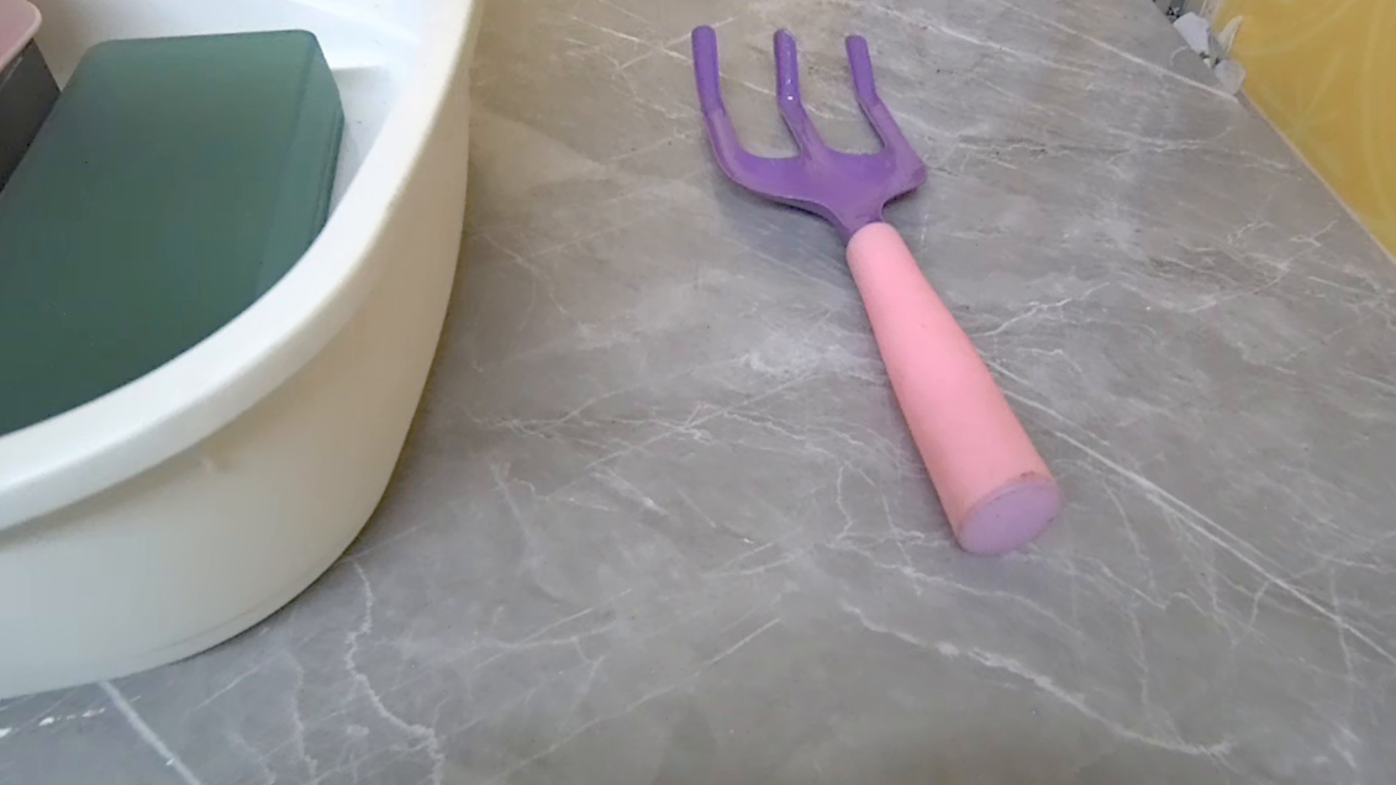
Picture-wise, does getting the green case at (x=161, y=209) to the pink handle require moving it down or up?
a: up
b: down
b
Horizontally in the photo, is the path from the green case at (x=161, y=209) to the pink handle to the right or to the left?
a: left
b: right
b
Is the width of the pink handle shorter than 0.01 m?
a: No
b: Yes
a
